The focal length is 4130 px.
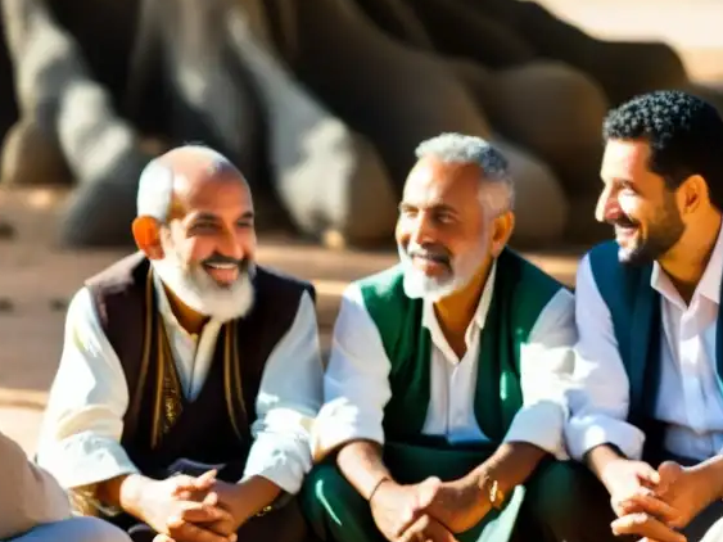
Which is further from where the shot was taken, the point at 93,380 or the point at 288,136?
the point at 288,136

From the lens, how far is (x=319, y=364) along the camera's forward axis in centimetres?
1092

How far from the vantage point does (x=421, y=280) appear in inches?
421

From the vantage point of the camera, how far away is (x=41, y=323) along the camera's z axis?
1698 cm

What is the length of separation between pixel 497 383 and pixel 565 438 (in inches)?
18.6

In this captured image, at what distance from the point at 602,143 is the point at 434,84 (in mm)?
979

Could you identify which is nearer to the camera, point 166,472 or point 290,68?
point 166,472

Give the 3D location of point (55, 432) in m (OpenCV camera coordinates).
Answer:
(-0.78, 0.41, 10.52)

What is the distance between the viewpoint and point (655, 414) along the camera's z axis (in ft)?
34.9

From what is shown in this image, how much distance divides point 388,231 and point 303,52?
2819mm

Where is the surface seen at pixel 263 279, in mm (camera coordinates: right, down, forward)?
(-256, 22, 10856)

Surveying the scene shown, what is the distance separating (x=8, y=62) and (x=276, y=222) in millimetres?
2812

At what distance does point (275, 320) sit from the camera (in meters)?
10.8

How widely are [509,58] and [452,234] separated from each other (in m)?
13.1

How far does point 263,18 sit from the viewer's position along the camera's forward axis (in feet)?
71.7

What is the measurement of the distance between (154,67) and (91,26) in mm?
839

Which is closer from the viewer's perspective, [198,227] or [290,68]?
[198,227]

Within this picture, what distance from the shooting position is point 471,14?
78.8ft

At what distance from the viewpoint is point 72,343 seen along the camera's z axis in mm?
10648

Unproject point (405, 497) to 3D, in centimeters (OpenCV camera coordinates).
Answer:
(11, 57, 1035)

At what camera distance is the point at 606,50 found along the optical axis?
24.3m
